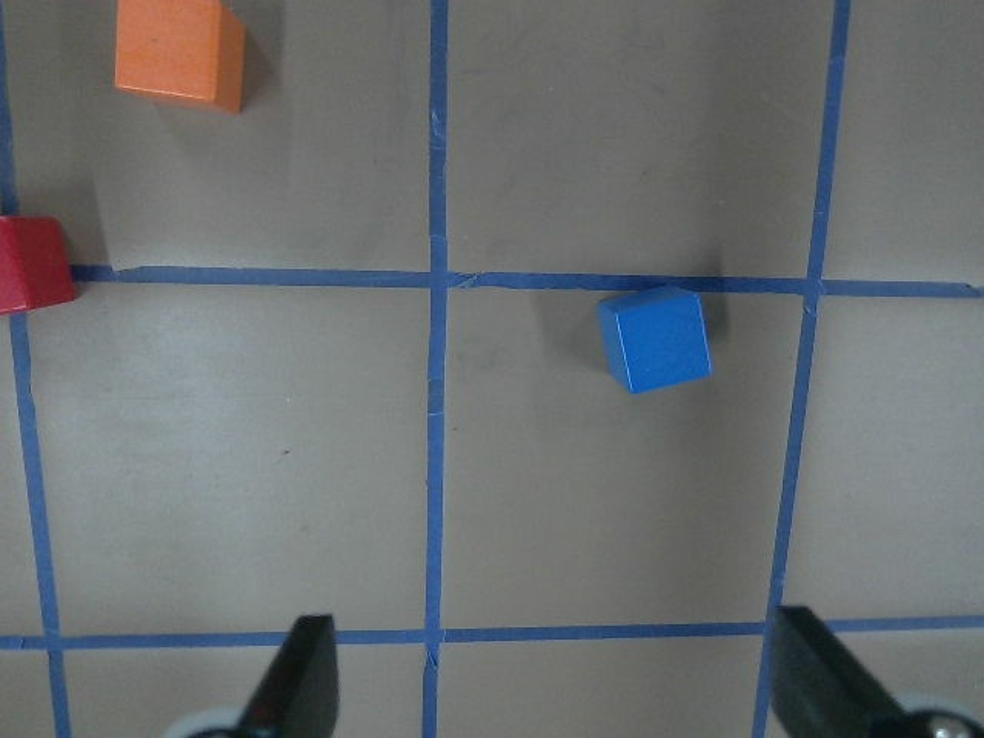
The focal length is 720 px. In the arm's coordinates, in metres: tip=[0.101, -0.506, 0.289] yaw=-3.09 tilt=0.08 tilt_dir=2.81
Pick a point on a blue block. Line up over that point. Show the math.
Blue block: at (654, 331)
Spot straight below the gripper: (479, 396)
Error right in the picture ≈ 0.095 m
Error up in the picture ≈ 0.042 m
Picture right, in the arm's axes = (cos(yaw), sin(yaw)) = (cos(-3.09), sin(-3.09)) = (-0.999, -0.052)
Picture up, in the arm's axes = (-sin(yaw), cos(yaw)) = (0.052, -0.999)
Move = error right * picture right + error up * picture up = 0.095 * (-0.999, -0.052) + 0.042 * (0.052, -0.999) = (-0.093, -0.047) m
Target = tip + move = (0.101, -0.506) + (-0.093, -0.047) = (0.008, -0.553) m
Distance to move = sqrt((-0.093)^2 + (-0.047)^2) = 0.104 m
Already lined up (within 0.02 m)? 0.104 >= 0.02, so no
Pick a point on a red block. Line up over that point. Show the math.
Red block: at (36, 277)
Spot straight below the gripper: (479, 396)
Error right in the picture ≈ -0.236 m
Error up in the picture ≈ 0.080 m
Picture right, in the arm's axes = (cos(yaw), sin(yaw)) = (cos(-3.09), sin(-3.09)) = (-0.999, -0.052)
Picture up, in the arm's axes = (-sin(yaw), cos(yaw)) = (0.052, -0.999)
Move = error right * picture right + error up * picture up = -0.236 * (-0.999, -0.052) + 0.080 * (0.052, -0.999) = (0.240, -0.068) m
Target = tip + move = (0.101, -0.506) + (0.240, -0.068) = (0.341, -0.574) m
Distance to move = sqrt(0.240^2 + (-0.068)^2) = 0.249 m
Already lined up (within 0.02 m)? 0.249 >= 0.02, so no
